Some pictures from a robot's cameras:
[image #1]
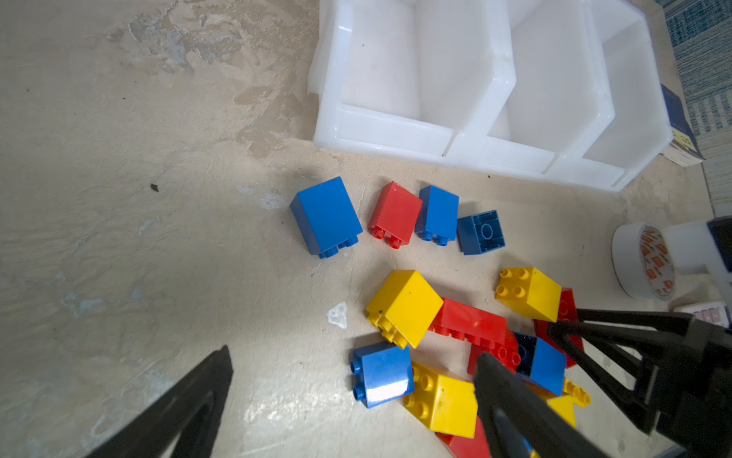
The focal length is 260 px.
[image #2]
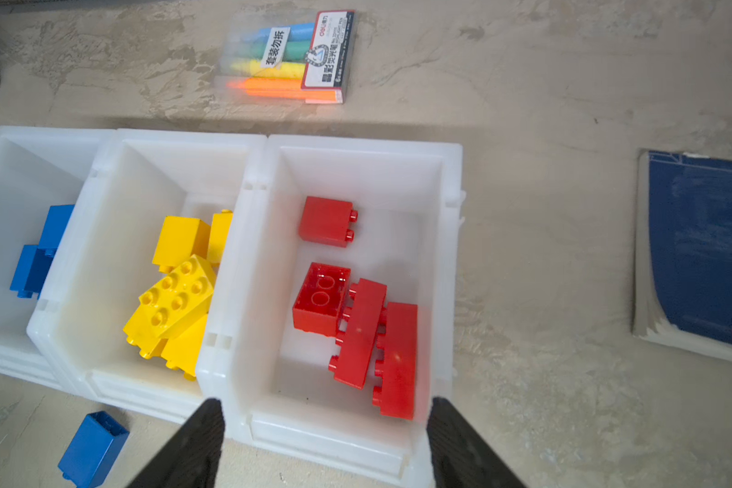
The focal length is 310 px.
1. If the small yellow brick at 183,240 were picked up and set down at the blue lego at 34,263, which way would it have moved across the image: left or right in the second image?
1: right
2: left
2
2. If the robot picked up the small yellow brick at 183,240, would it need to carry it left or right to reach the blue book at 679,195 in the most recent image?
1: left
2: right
2
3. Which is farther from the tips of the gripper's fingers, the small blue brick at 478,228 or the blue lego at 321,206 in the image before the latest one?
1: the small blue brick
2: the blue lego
1
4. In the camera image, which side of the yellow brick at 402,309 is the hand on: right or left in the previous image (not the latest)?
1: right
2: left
2
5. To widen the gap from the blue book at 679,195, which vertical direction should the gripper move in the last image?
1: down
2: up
1
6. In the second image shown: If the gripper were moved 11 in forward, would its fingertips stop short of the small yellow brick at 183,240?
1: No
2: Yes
1
